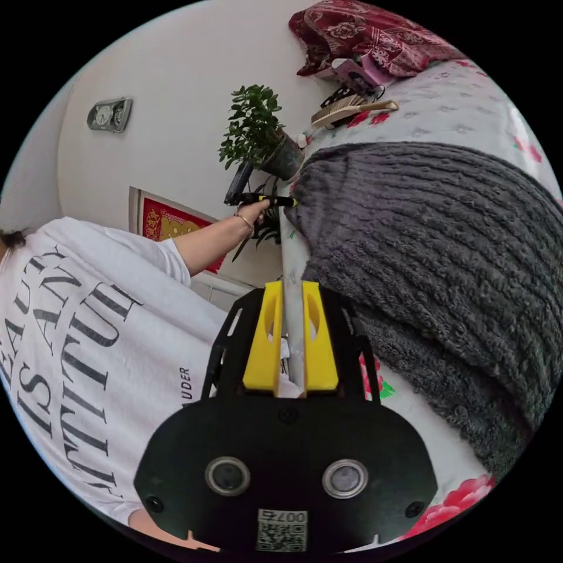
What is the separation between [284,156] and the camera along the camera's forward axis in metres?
0.634

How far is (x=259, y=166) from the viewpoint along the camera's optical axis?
26.47 inches

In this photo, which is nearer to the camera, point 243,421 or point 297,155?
point 243,421

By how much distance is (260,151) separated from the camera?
0.626 m

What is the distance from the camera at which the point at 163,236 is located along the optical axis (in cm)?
171.6

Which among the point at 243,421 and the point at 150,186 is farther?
the point at 150,186

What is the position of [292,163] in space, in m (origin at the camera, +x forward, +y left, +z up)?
(0.675, -0.051, 0.601)

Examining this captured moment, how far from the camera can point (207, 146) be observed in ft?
3.174

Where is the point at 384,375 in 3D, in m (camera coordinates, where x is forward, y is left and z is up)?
(0.174, -0.135, -0.116)

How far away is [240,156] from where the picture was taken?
25.00 inches

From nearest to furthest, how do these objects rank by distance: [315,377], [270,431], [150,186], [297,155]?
[270,431] → [315,377] → [297,155] → [150,186]

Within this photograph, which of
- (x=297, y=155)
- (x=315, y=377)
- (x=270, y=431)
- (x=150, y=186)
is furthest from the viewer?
(x=150, y=186)

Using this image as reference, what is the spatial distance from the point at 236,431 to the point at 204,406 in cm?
1.5

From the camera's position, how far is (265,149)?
2.108 ft

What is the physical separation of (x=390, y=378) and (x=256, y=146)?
0.949 metres

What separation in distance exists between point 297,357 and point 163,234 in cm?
222.4

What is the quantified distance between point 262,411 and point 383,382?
20.7cm

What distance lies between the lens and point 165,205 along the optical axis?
4.530 ft

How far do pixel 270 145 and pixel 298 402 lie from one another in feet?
3.086

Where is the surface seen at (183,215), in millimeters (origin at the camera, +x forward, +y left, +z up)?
(1530, 1101, 788)

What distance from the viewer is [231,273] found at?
215.6 centimetres

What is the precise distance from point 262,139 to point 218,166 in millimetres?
755
